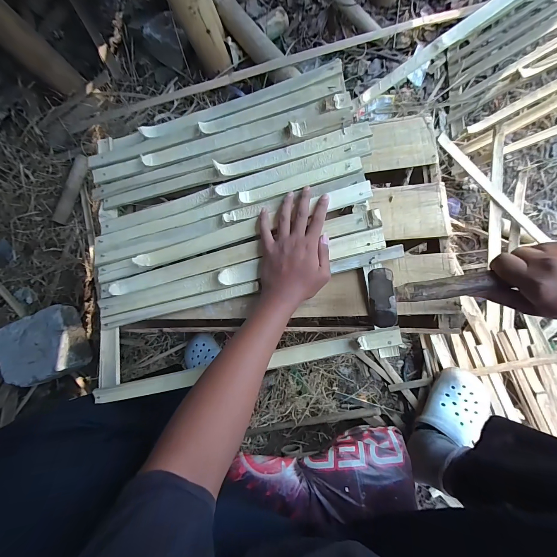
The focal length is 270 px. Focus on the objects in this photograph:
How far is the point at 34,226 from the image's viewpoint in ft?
2.90

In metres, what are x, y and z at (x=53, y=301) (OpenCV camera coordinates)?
(-0.739, 0.075, 0.873)

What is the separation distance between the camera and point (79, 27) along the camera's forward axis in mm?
981

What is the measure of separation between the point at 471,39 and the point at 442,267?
81.3cm

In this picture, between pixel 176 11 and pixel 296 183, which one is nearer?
pixel 296 183

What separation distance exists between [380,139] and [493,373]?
59.8cm

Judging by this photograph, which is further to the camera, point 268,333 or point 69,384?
point 69,384

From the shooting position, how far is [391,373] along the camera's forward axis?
70.7 cm

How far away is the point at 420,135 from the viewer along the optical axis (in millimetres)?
447

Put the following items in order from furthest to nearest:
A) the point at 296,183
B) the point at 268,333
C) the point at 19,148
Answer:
the point at 19,148
the point at 296,183
the point at 268,333

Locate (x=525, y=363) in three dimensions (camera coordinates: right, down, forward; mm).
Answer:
(564, 194, 607)

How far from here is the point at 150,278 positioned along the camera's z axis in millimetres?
463

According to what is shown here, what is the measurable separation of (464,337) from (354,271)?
0.44 meters

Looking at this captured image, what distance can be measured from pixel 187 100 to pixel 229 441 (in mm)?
1011

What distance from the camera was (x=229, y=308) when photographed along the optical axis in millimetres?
460

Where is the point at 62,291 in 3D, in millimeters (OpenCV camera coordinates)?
(-716, 43, 883)

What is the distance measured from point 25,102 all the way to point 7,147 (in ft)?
0.52

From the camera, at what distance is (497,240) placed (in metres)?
0.64

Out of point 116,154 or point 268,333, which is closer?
point 268,333

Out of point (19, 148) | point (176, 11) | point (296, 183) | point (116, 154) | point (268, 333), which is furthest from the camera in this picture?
point (19, 148)

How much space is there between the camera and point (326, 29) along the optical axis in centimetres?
82.1

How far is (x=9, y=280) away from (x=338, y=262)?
1094 millimetres

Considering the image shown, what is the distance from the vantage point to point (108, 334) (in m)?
0.47
